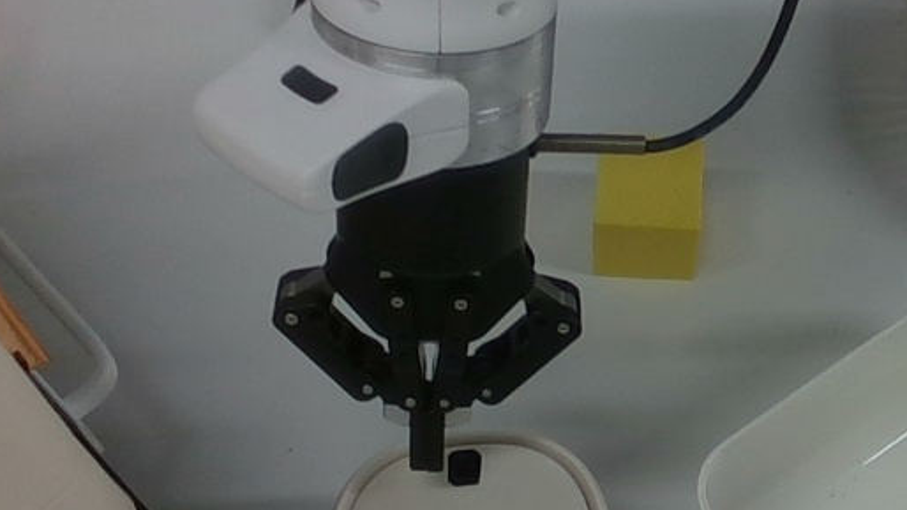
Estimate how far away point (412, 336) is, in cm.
64.0
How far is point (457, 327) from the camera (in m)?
0.637
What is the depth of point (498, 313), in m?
0.642
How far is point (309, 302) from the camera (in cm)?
64.2
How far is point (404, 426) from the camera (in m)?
0.685
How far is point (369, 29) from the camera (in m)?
0.528
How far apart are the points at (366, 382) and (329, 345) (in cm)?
2.5
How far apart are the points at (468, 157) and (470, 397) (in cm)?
14.9
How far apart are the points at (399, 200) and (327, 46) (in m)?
0.063
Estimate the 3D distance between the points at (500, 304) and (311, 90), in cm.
14.0
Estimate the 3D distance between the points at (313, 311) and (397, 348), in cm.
3.8
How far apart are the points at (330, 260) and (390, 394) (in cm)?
7.4
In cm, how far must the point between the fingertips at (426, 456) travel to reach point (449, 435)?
2.3
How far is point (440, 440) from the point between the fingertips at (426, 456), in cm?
2.4
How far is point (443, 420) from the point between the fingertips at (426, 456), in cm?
3.0
